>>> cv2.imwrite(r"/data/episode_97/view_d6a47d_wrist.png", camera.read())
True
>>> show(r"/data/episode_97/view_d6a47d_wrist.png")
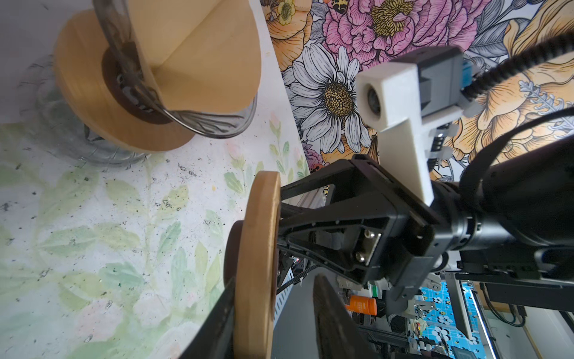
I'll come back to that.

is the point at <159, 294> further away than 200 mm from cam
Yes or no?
yes
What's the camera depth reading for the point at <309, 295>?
roughly 554 mm
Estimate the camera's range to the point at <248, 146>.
roughly 426 mm
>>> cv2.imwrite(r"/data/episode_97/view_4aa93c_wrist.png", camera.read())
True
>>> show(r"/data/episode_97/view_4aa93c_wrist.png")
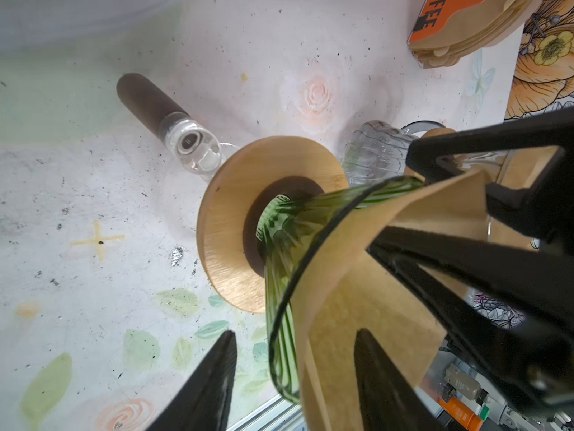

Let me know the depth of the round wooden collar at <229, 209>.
roughly 120 mm
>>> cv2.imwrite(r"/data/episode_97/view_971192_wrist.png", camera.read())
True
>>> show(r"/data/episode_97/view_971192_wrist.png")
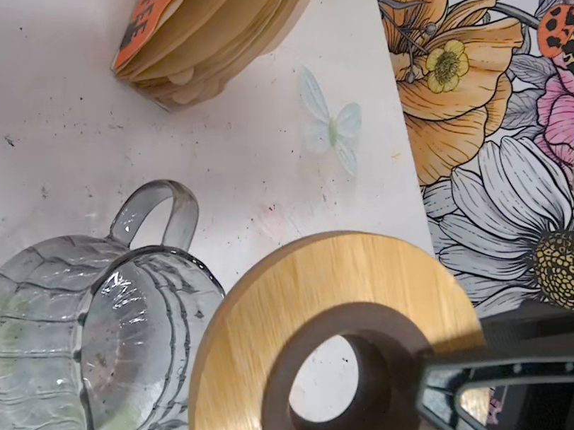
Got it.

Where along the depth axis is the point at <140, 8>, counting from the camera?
roughly 324 mm
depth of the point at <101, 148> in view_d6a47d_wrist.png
roughly 175 mm
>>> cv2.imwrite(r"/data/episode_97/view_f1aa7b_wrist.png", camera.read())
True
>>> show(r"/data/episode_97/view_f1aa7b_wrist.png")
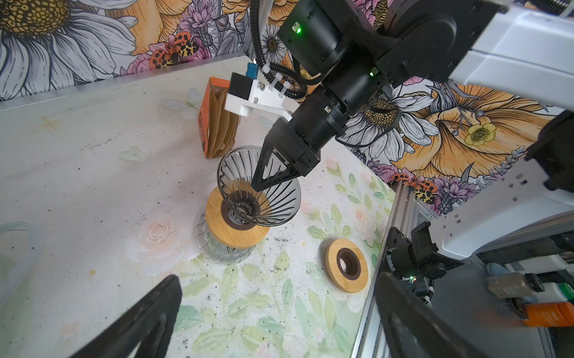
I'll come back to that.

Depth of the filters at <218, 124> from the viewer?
roughly 429 mm
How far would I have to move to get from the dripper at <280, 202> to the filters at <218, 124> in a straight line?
roughly 232 mm
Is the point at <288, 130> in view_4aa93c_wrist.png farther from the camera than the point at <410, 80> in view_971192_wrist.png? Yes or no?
no
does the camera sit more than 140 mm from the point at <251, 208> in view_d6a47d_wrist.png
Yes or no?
no
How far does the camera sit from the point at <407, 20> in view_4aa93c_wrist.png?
roughly 311 mm
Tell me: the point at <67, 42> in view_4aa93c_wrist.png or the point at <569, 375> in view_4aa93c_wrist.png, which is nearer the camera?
the point at <569, 375> in view_4aa93c_wrist.png
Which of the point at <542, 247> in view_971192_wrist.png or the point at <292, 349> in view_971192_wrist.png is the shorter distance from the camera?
the point at <292, 349> in view_971192_wrist.png
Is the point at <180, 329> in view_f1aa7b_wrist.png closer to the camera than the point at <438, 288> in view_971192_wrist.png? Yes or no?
no
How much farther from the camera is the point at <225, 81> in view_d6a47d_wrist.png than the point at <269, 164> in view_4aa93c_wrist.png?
23 mm
